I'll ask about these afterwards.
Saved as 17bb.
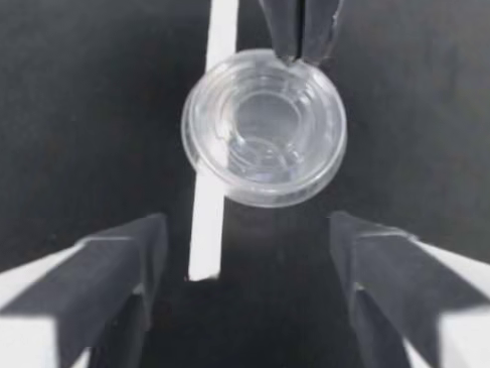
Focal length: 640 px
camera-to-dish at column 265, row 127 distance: 18 centimeters
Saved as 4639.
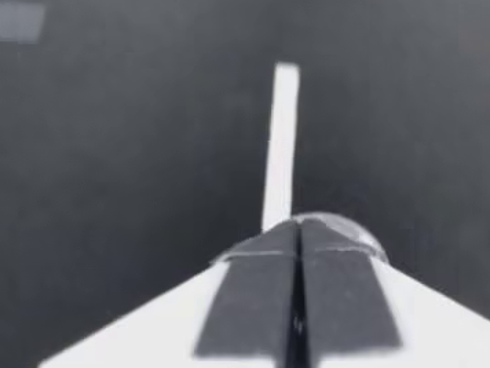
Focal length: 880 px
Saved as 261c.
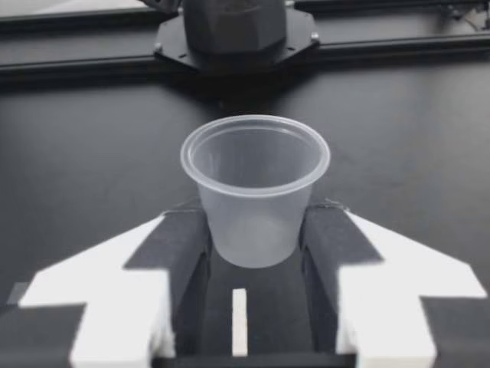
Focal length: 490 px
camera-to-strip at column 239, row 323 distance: 31 centimeters
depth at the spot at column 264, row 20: 55 centimeters
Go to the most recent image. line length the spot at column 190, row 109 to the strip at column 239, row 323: 27 centimeters
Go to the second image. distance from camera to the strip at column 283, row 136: 33 centimeters
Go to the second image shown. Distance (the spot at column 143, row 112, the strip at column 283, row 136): 5 centimeters
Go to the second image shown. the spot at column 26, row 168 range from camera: 32 centimeters
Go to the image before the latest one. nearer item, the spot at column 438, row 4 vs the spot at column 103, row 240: The spot at column 103, row 240
